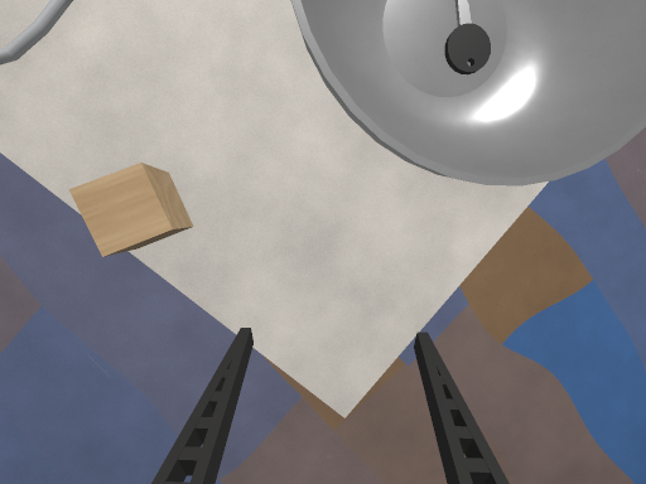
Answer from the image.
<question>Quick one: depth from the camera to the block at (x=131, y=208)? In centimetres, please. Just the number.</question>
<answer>12.5</answer>
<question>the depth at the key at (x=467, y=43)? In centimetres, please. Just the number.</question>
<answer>15.8</answer>
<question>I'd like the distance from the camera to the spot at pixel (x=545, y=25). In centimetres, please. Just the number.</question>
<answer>16.1</answer>
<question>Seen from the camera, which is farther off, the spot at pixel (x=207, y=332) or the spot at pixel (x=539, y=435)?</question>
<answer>spot at pixel (x=539, y=435)</answer>
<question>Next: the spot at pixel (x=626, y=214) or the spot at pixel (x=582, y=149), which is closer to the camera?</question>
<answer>spot at pixel (x=582, y=149)</answer>
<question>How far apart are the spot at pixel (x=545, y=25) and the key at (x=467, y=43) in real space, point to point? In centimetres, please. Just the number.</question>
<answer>4.3</answer>
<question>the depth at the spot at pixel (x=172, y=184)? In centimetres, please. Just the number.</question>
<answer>15.0</answer>
